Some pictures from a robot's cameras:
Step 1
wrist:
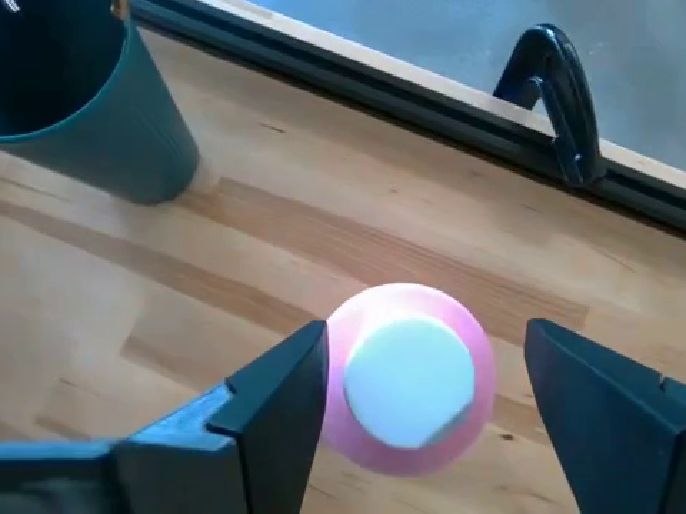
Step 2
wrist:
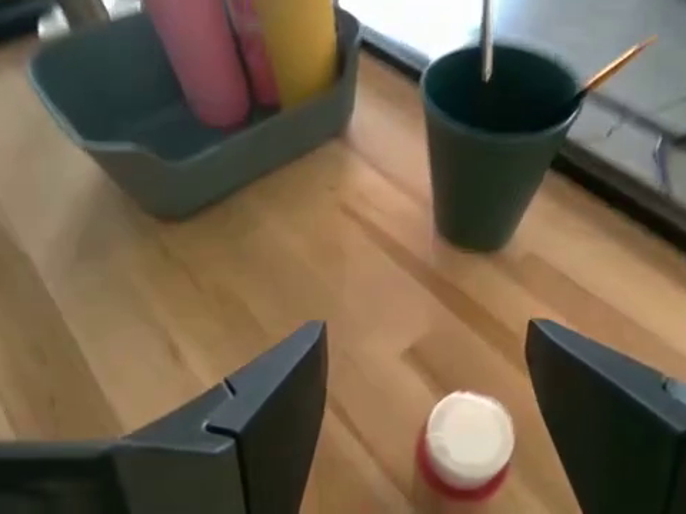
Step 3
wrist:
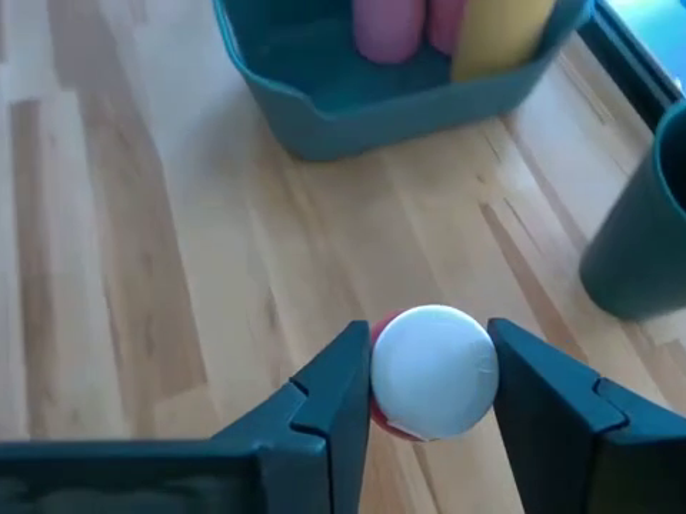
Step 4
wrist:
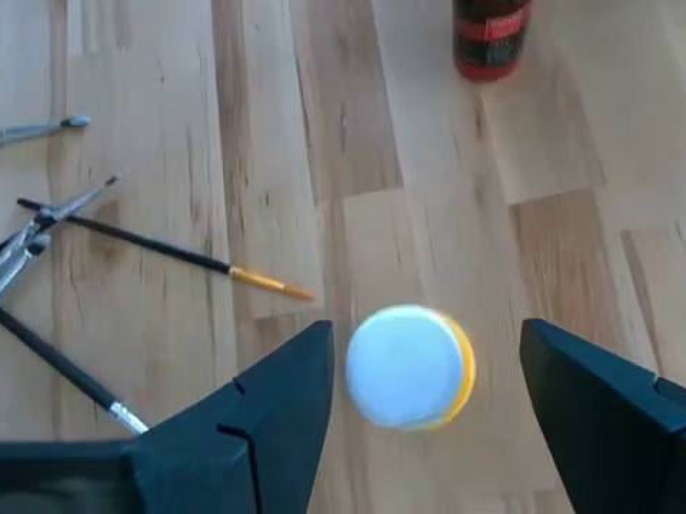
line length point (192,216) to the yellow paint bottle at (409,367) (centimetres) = 16.2
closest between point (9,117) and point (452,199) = point (452,199)
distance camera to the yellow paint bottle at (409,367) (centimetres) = 11.1
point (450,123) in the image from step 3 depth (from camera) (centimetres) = 29.5
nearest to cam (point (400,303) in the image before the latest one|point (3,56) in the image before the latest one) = point (400,303) in the image before the latest one
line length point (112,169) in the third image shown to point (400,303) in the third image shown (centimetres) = 20.2
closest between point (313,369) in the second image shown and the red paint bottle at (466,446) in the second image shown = point (313,369) in the second image shown
